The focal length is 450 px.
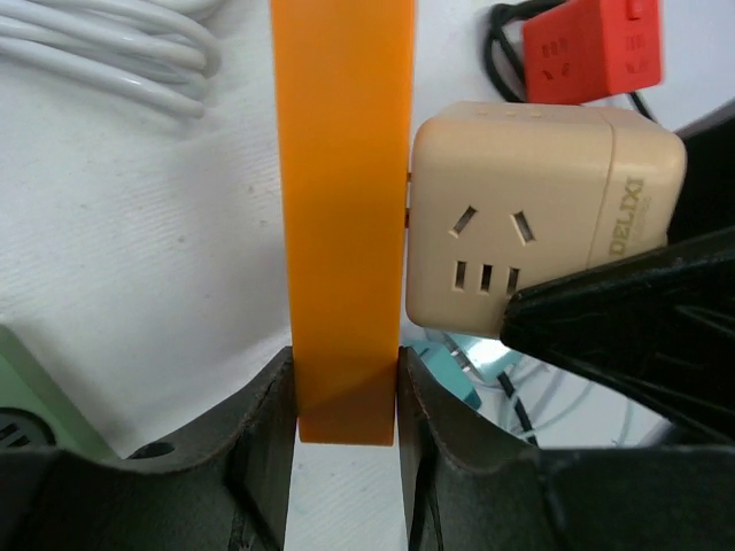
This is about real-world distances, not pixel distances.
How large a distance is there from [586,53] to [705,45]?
274 mm

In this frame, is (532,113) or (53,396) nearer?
(532,113)

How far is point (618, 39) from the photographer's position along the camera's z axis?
25.8 cm

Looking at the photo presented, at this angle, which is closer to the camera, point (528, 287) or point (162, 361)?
point (528, 287)

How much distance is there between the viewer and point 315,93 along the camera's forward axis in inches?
3.91

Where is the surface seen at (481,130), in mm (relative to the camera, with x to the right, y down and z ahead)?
(24, -33, 100)

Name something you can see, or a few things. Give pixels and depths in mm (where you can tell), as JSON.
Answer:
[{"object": "white cable", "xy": [114, 52]}, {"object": "red cube", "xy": [592, 52], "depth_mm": 261}, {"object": "orange socket", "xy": [342, 207], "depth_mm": 111}]

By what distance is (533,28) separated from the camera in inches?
11.25

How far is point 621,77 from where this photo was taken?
10.37 inches

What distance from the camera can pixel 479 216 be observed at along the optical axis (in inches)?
4.03

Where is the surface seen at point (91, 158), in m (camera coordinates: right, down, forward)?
(-0.133, -0.056, 0.207)

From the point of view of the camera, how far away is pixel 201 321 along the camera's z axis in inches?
8.94

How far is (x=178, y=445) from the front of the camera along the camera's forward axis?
0.073 meters

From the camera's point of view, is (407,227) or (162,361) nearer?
(407,227)

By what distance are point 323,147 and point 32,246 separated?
0.169 meters

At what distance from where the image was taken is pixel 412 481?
0.307ft

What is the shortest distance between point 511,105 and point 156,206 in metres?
0.174

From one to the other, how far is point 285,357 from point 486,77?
0.266 m
